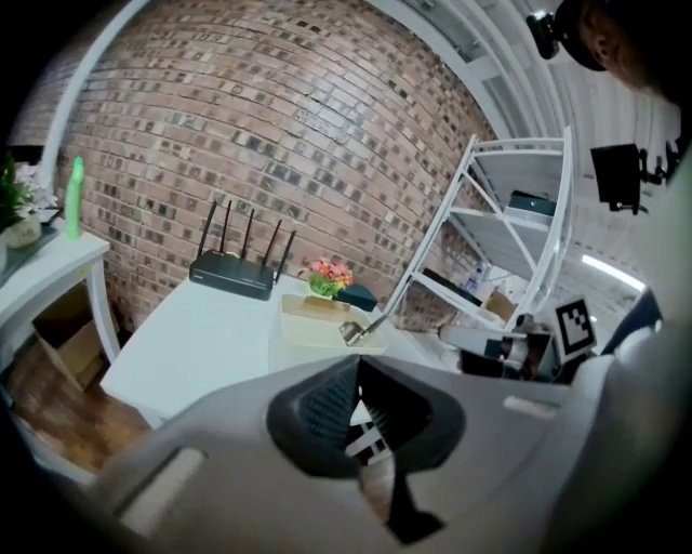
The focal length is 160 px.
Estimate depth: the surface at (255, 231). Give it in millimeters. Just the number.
577
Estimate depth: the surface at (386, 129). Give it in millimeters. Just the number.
580
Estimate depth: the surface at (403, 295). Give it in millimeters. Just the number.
999
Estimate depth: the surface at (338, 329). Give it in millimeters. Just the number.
321
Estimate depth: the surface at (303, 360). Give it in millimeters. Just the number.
227
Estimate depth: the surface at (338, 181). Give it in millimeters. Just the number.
617
